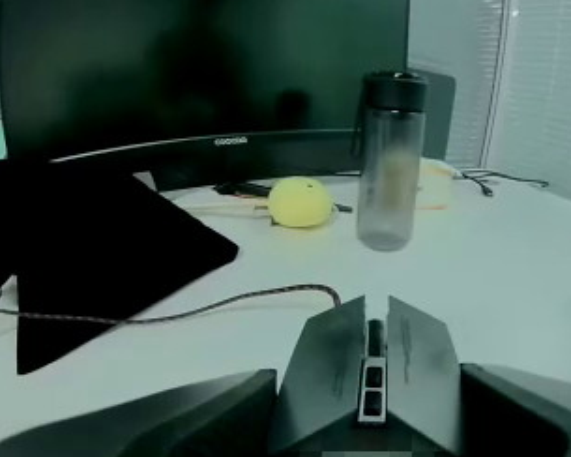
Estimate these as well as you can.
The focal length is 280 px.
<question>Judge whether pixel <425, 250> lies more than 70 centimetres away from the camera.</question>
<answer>No</answer>
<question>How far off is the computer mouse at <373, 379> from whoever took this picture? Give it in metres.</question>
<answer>0.090 metres</answer>
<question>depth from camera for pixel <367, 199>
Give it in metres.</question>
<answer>0.305 metres</answer>
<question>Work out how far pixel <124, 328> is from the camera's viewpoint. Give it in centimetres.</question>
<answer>23.5 centimetres</answer>
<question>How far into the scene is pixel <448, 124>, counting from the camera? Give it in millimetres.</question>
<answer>612 millimetres</answer>
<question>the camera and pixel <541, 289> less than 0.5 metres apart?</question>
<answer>Yes</answer>
